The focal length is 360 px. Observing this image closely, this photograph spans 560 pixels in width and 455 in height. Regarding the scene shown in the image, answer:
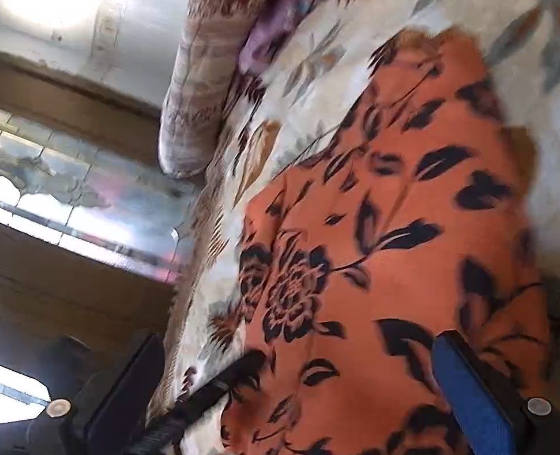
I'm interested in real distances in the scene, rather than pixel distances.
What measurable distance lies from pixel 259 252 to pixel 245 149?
0.409m

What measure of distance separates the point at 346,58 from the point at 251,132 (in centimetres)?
27.9

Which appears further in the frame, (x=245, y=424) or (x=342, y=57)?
(x=342, y=57)

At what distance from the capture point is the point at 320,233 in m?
0.229

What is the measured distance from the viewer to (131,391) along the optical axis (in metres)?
0.084

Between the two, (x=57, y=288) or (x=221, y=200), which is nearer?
(x=221, y=200)

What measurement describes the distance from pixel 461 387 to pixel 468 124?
0.417ft

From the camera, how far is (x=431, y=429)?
0.112 m

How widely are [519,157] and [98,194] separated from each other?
114.6 centimetres

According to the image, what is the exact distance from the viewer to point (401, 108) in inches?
7.80

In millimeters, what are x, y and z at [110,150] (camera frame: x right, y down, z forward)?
(-582, -262, 1096)

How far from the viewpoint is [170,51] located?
1071 millimetres

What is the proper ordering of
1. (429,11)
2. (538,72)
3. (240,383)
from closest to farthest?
(538,72), (240,383), (429,11)

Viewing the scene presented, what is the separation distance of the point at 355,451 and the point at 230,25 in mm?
590

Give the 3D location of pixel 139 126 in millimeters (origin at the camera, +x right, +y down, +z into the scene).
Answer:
(-507, -363, 1166)

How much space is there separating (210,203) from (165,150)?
0.682 ft

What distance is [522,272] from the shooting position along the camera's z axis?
0.115 metres

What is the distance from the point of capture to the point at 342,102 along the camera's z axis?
0.387 meters

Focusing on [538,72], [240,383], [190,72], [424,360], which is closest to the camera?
[424,360]

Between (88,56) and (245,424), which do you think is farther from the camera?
(88,56)

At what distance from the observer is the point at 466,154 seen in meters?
0.148

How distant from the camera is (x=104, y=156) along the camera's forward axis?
1084mm

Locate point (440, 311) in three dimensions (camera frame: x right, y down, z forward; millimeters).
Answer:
(65, 34, 130)
